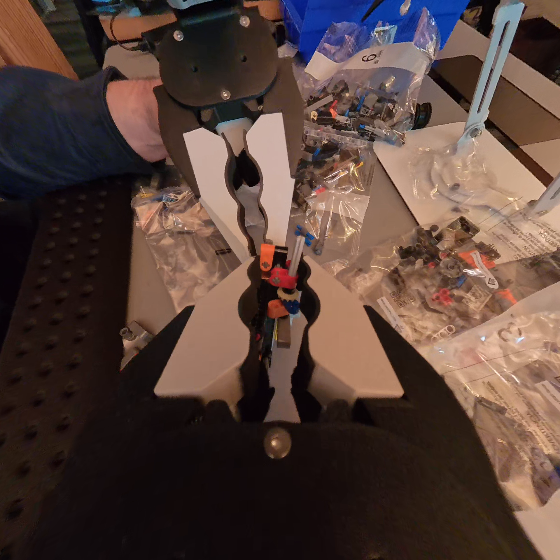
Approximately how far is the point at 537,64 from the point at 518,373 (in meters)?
2.32

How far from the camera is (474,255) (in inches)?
8.87

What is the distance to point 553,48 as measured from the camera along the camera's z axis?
144.4 cm

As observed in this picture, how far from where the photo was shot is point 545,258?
0.739 ft

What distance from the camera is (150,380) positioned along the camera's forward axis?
0.07 meters

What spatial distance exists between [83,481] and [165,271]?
0.649 ft

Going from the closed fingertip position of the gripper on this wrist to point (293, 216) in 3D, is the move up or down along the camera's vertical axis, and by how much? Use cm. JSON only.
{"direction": "up", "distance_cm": 6.0}

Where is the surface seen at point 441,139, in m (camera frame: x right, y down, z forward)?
(0.227, -0.197, 0.329)

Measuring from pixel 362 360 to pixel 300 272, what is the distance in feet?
0.21

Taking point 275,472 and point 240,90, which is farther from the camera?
point 240,90

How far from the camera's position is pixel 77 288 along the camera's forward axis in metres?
0.22

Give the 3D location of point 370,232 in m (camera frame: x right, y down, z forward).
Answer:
(0.102, -0.054, 0.265)

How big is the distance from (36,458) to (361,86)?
20.99 inches

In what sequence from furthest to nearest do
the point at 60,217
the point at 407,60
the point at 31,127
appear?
the point at 407,60, the point at 60,217, the point at 31,127

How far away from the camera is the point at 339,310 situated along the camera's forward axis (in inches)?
3.59

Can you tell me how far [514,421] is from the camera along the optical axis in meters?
0.17

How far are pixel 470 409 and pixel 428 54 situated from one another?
444 mm

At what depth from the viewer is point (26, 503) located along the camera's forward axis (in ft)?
0.50

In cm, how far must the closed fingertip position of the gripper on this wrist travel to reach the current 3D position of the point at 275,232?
1.7

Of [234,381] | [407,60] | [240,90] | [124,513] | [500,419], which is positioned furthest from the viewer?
[407,60]

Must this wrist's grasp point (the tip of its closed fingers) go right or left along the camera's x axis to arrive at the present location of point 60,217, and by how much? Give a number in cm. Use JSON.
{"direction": "left", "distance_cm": 25.2}

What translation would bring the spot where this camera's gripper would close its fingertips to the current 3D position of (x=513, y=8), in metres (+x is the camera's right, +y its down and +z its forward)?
(0.205, -0.224, 0.054)

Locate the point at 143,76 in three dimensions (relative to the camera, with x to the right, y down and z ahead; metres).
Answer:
(-0.257, -0.383, 0.443)

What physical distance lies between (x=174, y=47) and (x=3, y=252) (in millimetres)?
373

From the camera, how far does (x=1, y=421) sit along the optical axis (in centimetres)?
17.6

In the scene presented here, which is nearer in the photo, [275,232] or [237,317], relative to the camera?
[237,317]
